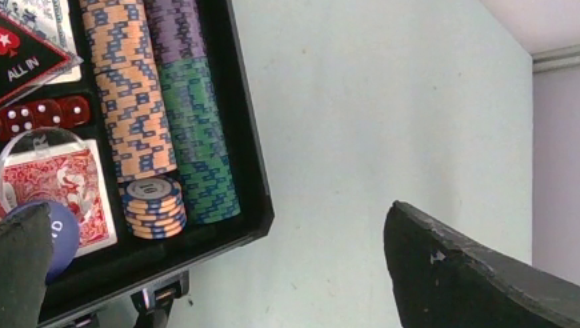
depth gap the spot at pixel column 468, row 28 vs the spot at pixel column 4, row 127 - 53.6 centimetres
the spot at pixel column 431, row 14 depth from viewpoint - 74.0 centimetres
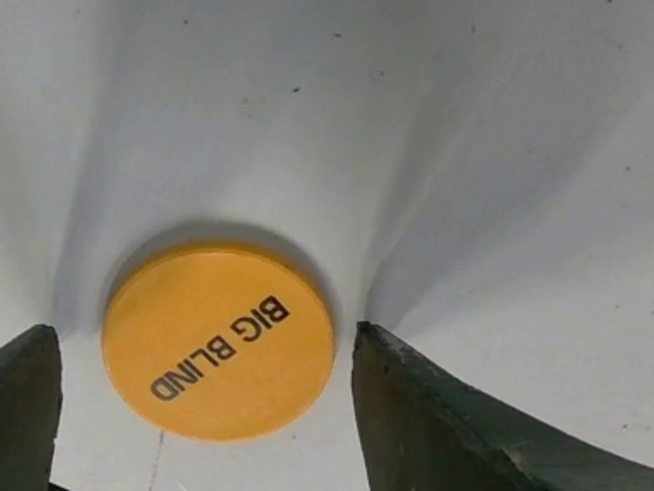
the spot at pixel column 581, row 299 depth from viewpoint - 15.4 centimetres
